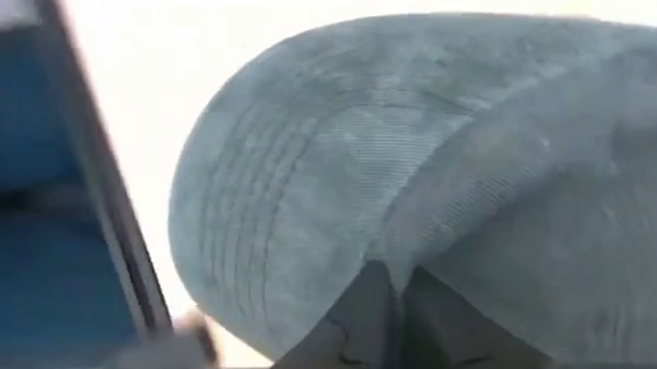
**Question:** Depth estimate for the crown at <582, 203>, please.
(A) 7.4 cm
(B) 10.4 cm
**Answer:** (B) 10.4 cm

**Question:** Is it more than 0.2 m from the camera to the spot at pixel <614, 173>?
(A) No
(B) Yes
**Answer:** (A) No

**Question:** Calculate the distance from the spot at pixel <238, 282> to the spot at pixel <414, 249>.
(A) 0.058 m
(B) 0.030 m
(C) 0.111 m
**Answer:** (A) 0.058 m

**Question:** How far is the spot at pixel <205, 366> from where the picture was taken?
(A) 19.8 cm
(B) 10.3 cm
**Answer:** (A) 19.8 cm

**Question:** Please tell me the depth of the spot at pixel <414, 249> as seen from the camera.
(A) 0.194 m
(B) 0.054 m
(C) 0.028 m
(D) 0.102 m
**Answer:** (D) 0.102 m

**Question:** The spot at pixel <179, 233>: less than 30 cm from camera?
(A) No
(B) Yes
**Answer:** (B) Yes

